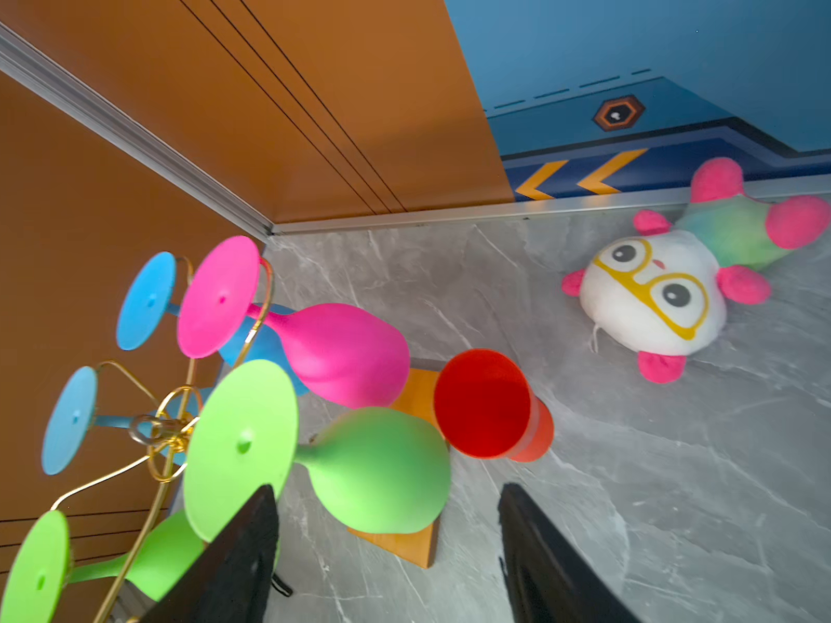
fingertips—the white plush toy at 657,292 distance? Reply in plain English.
The white plush toy at 657,292 is 0.348 metres away.
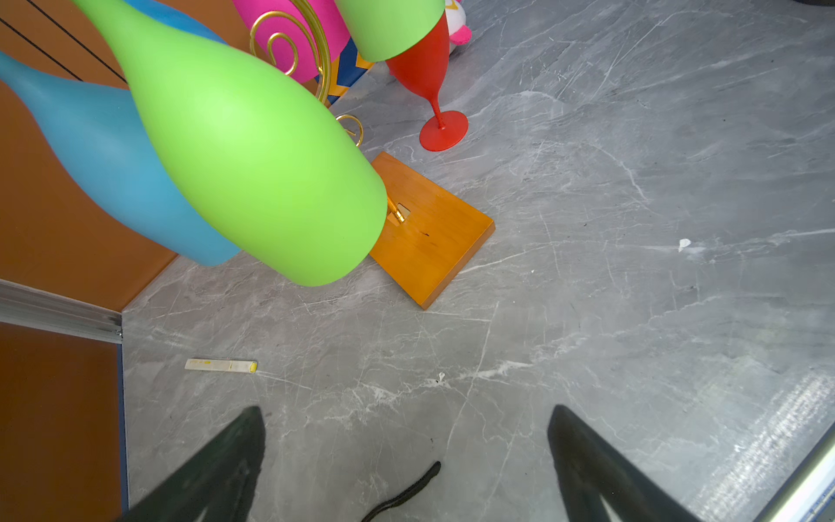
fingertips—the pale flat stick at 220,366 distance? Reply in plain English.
The pale flat stick at 220,366 is 0.405 metres away.
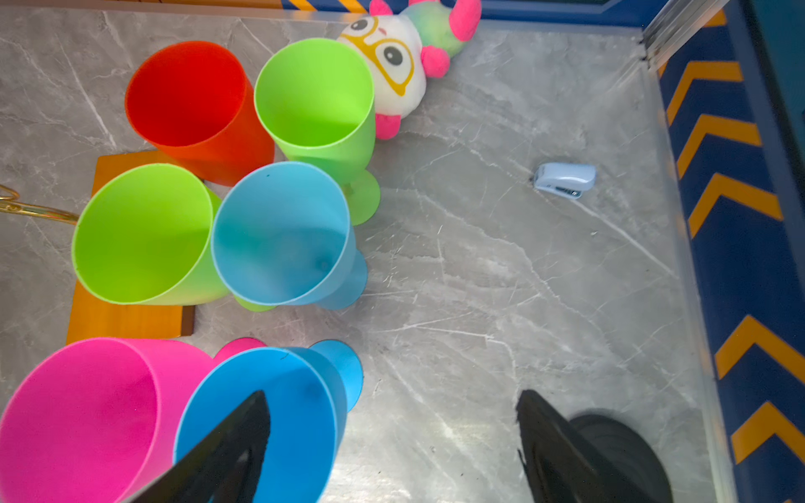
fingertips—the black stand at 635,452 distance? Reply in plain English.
The black stand at 635,452 is 0.320 metres away.
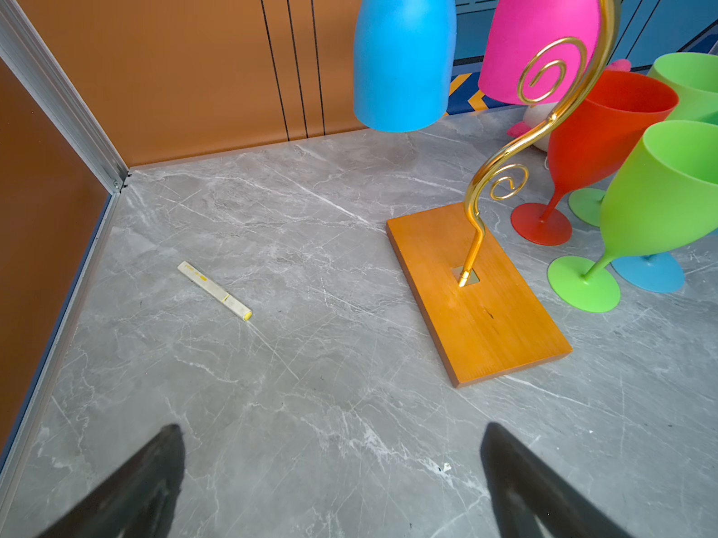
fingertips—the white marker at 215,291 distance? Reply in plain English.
The white marker at 215,291 is 0.329 metres away.
